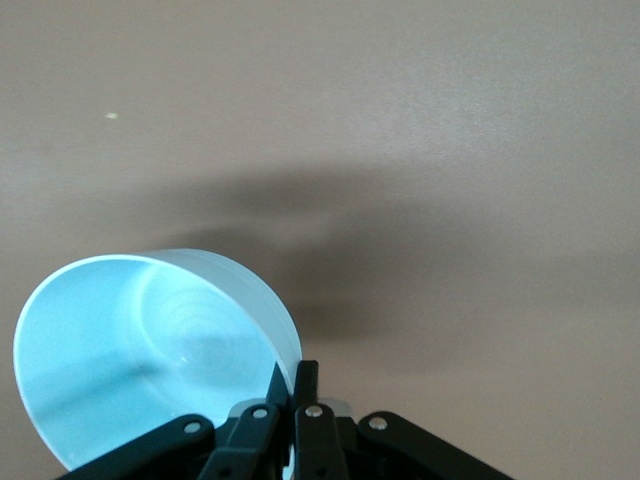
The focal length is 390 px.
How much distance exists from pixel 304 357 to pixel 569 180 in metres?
0.205

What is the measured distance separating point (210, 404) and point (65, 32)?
24.5 cm

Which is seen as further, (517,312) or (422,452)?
(517,312)

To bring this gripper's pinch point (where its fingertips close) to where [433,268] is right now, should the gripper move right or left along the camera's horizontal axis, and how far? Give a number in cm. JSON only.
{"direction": "right", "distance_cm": 8.3}

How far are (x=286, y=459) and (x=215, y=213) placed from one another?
0.170m

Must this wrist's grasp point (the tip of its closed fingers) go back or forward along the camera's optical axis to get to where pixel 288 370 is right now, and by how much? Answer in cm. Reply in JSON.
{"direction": "back", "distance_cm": 2.3}

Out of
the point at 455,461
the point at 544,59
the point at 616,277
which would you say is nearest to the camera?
the point at 455,461

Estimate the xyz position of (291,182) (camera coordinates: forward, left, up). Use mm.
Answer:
(249, 20, 38)

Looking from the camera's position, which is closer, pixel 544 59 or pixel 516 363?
pixel 544 59

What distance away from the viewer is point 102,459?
0.097 metres

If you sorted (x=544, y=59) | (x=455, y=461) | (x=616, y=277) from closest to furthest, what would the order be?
(x=455, y=461), (x=544, y=59), (x=616, y=277)

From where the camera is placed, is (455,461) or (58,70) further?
(58,70)

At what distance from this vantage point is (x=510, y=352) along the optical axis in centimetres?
25.9

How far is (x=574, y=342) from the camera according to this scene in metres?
0.253

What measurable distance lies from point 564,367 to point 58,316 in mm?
294

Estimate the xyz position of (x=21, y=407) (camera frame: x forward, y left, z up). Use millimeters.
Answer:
(309, 243, -134)

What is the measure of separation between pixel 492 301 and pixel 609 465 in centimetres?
14.8

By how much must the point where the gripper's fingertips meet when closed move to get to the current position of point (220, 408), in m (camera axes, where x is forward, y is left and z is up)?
(0.035, 0.042, -0.027)

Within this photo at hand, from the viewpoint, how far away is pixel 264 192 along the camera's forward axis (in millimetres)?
252

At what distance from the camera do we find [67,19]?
0.241 meters

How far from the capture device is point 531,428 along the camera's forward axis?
10.59 inches

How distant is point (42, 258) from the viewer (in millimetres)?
280

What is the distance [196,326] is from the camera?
192mm

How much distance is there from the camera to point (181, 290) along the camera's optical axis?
0.612 feet

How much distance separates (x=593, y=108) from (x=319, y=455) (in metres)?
0.242

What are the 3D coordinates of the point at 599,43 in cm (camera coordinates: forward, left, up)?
(21.5, -15.5, 11.1)

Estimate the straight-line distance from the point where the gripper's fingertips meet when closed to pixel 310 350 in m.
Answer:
0.110
